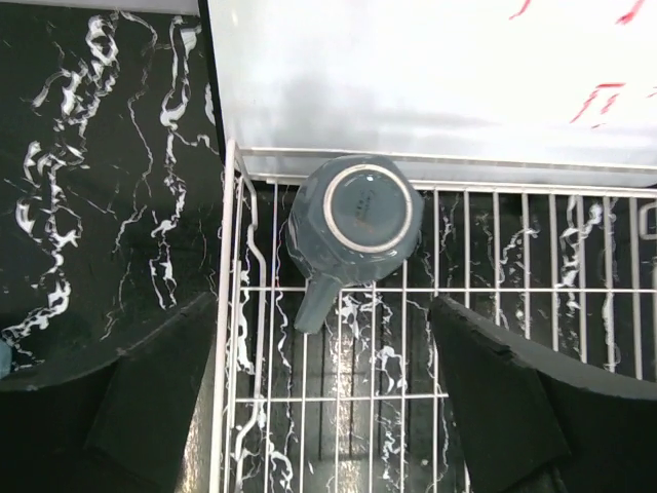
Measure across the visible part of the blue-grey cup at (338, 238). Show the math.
Actual size ≈ 6.4 cm
Edge pixels: (299, 189), (372, 279)
Size in pixels = √((372 - 299)² + (279 - 189)²) = 116 px
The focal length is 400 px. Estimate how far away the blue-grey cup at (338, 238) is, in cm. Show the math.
Depth = focal length × actual size / size in pixels = 400 × 6.4 / 116 = 22.1 cm
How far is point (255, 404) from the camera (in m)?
0.34
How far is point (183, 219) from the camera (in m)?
0.35
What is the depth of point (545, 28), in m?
0.25
